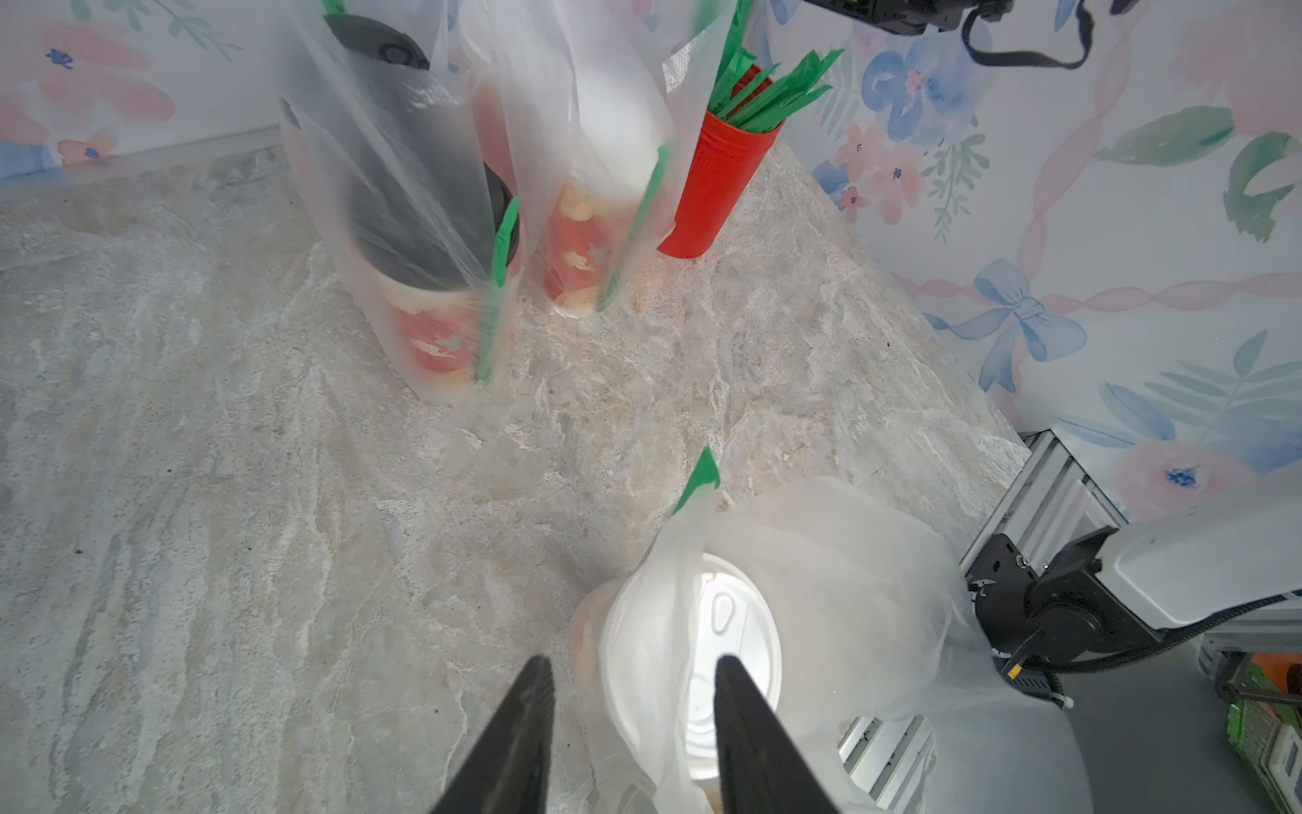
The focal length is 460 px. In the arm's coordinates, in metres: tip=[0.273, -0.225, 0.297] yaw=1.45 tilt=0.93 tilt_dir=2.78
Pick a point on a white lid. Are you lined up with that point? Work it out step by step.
White lid: pixel (734, 623)
Spot straight below the gripper: (528, 645)
Error right in the picture ≈ 0.078 m
Error up in the picture ≈ 0.012 m
Picture right, in the arm's axes = (cos(yaw), sin(yaw)) = (cos(1.45), sin(1.45)) = (0.121, 0.993)
Picture up, in the arm's axes = (-sin(yaw), cos(yaw)) = (-0.993, 0.121)
Move = error right × picture right + error up × picture up = 0.078 × (0.121, 0.993) + 0.012 × (-0.993, 0.121) = (-0.002, 0.079) m
Goal = tip + move = (0.273, -0.225) + (-0.002, 0.079) = (0.271, -0.146) m
Distance to move = √((-0.002)² + 0.079²) = 0.079 m
Lined up (within 0.02 m)? 0.079 ≥ 0.02, so no
